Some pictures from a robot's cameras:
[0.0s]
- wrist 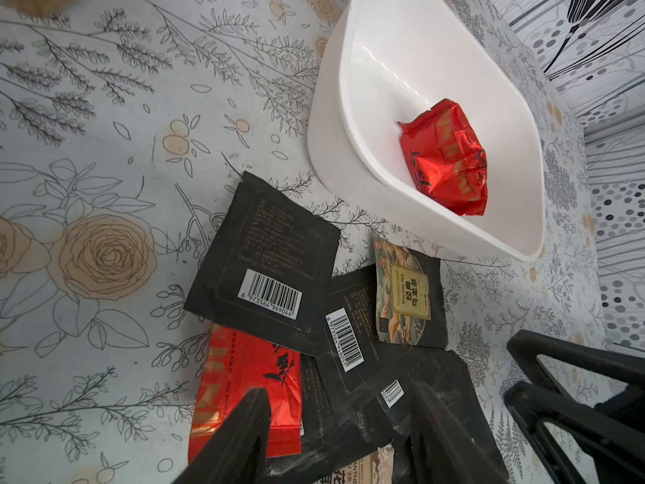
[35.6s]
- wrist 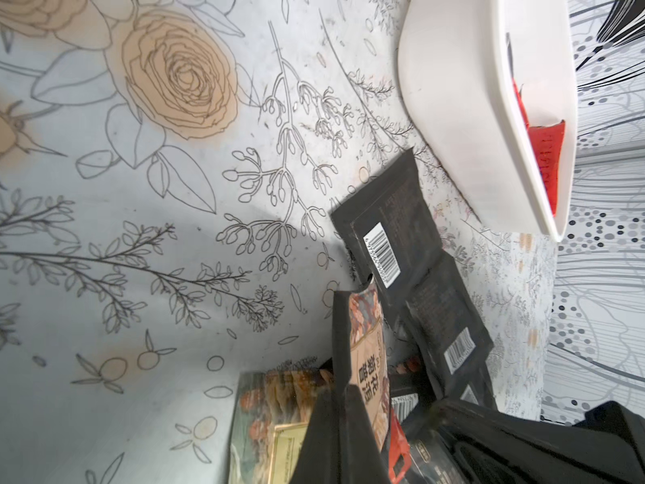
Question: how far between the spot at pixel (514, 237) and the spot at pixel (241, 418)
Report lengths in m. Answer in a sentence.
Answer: Between the spot at pixel (514, 237) and the spot at pixel (241, 418), the distance is 0.398 metres.

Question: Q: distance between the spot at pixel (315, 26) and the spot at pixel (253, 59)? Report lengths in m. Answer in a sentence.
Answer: The 3D distance between the spot at pixel (315, 26) and the spot at pixel (253, 59) comes to 0.043 metres.

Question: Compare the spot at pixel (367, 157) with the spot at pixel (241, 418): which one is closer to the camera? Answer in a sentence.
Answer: In this photo, of the spot at pixel (367, 157) and the spot at pixel (241, 418), the one closer to the camera is the spot at pixel (241, 418).

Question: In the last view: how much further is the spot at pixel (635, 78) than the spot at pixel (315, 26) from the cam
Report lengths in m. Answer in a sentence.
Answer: The depth of the spot at pixel (635, 78) exceeds that of the spot at pixel (315, 26) by 0.354 metres.

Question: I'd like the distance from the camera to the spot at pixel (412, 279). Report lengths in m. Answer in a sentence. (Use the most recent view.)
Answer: The range from the camera to the spot at pixel (412, 279) is 0.182 metres.

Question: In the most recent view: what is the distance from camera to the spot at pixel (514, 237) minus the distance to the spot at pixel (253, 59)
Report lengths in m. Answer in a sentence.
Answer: Compared with the spot at pixel (253, 59), the spot at pixel (514, 237) is farther from the lens by 0.252 metres.

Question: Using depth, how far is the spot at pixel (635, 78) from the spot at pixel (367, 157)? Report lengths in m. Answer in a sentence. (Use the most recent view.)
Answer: The segment joining the spot at pixel (635, 78) and the spot at pixel (367, 157) has a length of 0.694 metres.

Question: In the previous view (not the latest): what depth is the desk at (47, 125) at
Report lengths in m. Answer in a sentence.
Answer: The desk at (47, 125) sits 0.132 metres from the camera.

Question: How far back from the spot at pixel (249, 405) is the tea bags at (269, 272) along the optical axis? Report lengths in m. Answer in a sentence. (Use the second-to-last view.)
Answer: Measured from the camera, the tea bags at (269, 272) sits behind the spot at pixel (249, 405) by 0.077 metres.

